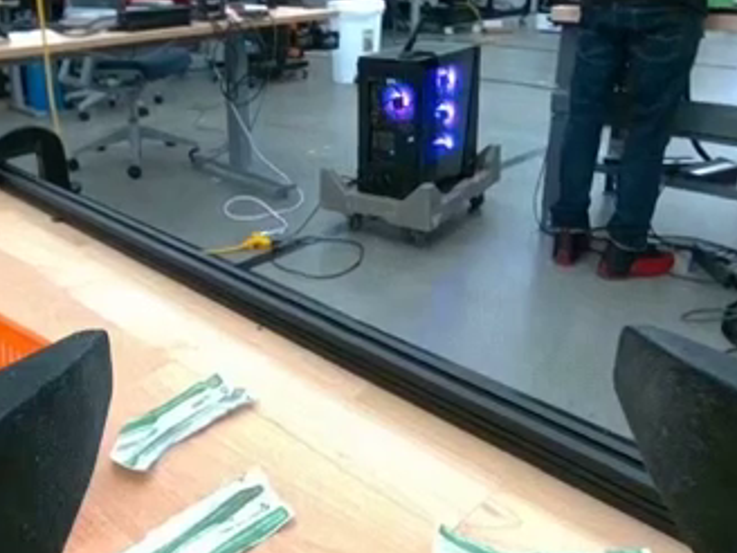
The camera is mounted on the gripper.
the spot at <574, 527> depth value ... 33 centimeters.
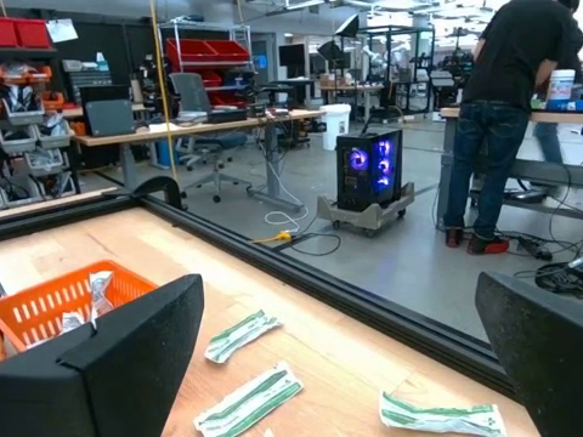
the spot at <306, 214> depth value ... 283 centimeters.
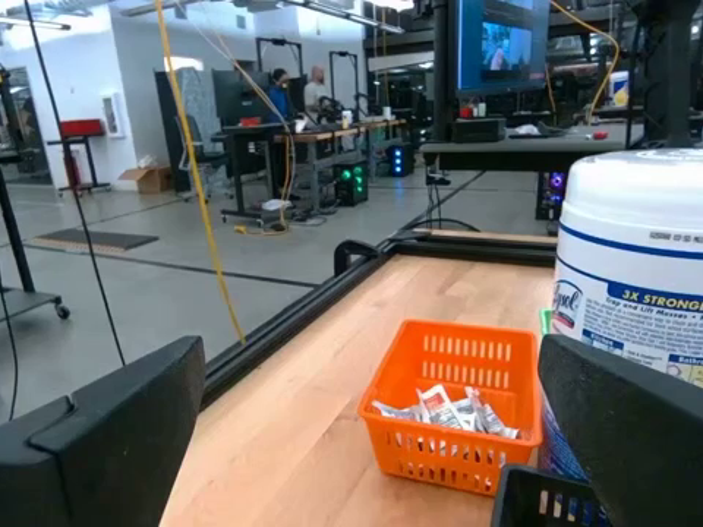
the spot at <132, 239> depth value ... 341 centimeters.
